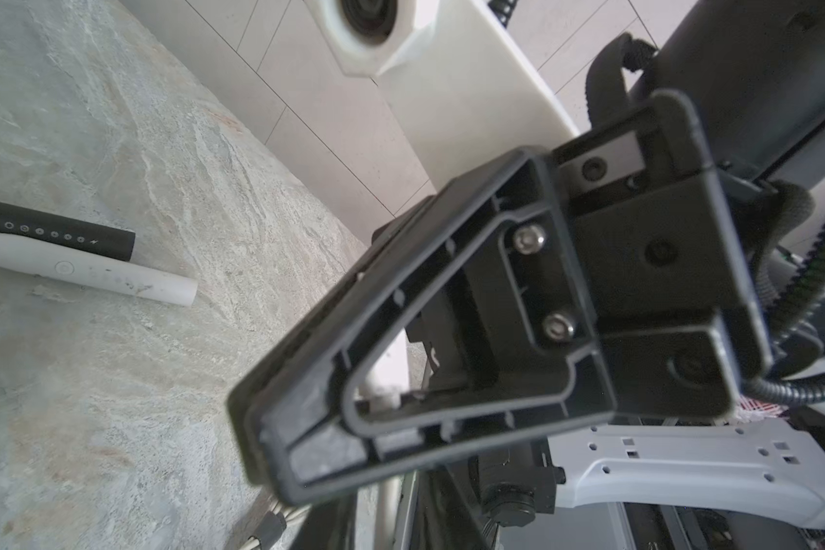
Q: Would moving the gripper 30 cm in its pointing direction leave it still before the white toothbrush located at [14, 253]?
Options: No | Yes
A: No
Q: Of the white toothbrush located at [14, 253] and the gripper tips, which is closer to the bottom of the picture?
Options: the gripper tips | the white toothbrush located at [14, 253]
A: the gripper tips
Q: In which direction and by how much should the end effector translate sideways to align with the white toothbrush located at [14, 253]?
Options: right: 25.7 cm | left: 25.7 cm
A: left: 25.7 cm
